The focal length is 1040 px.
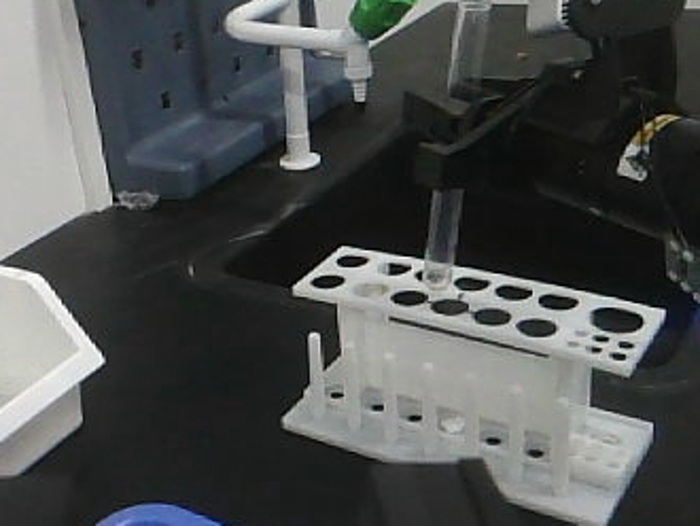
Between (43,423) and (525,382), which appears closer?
(525,382)

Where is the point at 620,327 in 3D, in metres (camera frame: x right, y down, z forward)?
(0.161, 0.039, 0.653)

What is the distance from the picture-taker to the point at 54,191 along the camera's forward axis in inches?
40.99

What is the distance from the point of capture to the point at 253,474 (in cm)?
68.5

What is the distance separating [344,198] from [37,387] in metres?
0.526

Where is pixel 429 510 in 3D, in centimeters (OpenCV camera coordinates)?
(0.8, 2.5, 10.8)

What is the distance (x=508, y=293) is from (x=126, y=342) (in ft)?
1.061

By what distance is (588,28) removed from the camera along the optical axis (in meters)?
0.553

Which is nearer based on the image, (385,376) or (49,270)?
(385,376)

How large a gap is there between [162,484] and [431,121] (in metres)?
0.291

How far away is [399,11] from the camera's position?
877 millimetres

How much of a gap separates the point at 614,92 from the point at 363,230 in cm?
62.3

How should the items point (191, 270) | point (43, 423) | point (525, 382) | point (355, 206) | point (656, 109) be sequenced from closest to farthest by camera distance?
point (656, 109)
point (525, 382)
point (43, 423)
point (191, 270)
point (355, 206)

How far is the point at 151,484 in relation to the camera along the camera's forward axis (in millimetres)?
679

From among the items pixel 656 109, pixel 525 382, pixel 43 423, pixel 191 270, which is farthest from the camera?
pixel 191 270

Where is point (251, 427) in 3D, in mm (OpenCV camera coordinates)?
(-69, 116, 731)

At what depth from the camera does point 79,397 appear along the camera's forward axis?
2.534 feet

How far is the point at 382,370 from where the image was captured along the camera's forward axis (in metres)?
0.682

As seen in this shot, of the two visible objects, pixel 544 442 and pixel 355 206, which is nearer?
pixel 544 442

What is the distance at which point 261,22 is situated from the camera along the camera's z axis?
3.159ft

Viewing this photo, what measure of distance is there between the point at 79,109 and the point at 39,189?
93 millimetres

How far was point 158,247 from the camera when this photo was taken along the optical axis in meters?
0.998

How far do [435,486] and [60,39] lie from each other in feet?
3.191
